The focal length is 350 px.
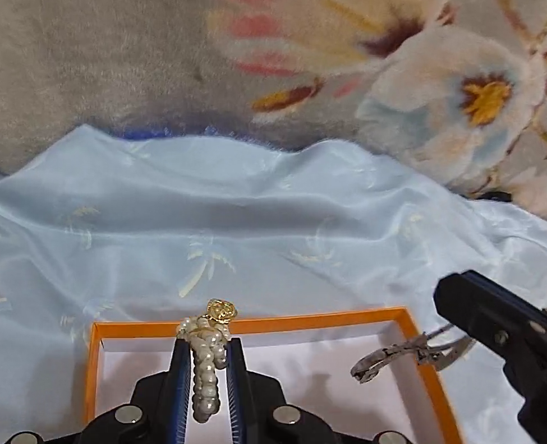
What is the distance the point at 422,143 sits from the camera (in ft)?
1.045

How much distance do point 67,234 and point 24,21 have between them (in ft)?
0.541

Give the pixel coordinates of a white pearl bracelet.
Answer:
[207, 374]

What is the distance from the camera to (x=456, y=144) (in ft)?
1.059

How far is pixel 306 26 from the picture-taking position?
0.219 meters

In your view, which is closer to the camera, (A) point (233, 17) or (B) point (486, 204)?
(A) point (233, 17)

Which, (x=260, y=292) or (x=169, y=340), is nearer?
(x=169, y=340)

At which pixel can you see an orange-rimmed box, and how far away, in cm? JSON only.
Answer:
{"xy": [252, 326], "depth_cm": 19.4}

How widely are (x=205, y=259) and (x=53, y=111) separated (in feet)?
0.561

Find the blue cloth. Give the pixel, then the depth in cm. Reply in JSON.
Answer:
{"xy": [150, 231], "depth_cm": 23.6}

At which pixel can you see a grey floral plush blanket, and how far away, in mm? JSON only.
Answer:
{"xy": [105, 35], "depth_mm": 195}

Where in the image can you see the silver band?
[403, 352]

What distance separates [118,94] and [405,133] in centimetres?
25.8

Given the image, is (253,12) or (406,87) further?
(406,87)

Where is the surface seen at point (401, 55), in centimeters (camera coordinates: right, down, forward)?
(11.0, -13.6, 24.6)

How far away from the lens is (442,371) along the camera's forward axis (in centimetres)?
22.9

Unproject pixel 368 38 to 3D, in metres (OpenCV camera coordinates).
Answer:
(0.079, -0.140, 0.232)

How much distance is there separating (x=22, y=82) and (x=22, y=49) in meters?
0.029

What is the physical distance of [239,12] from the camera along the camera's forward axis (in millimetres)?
205

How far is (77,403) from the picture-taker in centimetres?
14.8

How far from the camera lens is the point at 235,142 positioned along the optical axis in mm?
268

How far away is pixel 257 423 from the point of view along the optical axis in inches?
2.92
